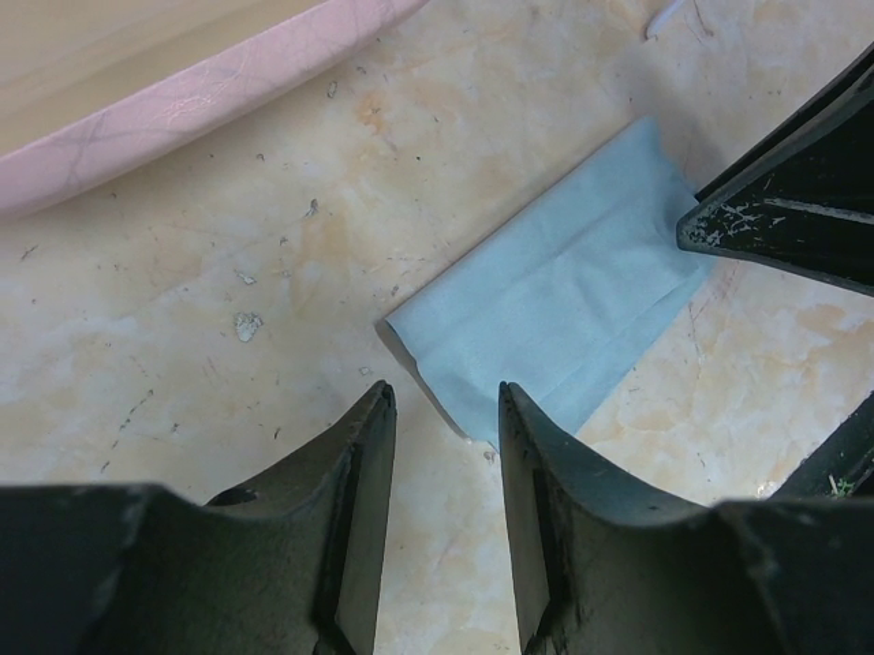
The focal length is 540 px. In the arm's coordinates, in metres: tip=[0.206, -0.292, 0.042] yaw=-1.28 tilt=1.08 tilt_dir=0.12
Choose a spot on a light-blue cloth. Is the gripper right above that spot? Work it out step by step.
Light-blue cloth: pixel (560, 300)
Spot straight below the gripper: (421, 401)
Offset right in the image ≈ 0.052 m
Offset up in the image ≈ 0.037 m
Image right, in the arm's axes = (cos(yaw), sin(yaw)) = (cos(-1.28), sin(-1.28)) = (0.287, -0.958)
Image up, in the arm's axes = (-sin(yaw), cos(yaw)) = (0.958, 0.287)
Move = offset right × image right + offset up × image up = 0.052 × (0.287, -0.958) + 0.037 × (0.958, 0.287) = (0.050, -0.039) m
Goal = tip + move = (0.206, -0.292) + (0.050, -0.039) = (0.256, -0.331) m
Distance to move = √(0.050² + (-0.039)²) = 0.063 m
Lined up (within 0.02 m)? 0.063 ≥ 0.02, so no
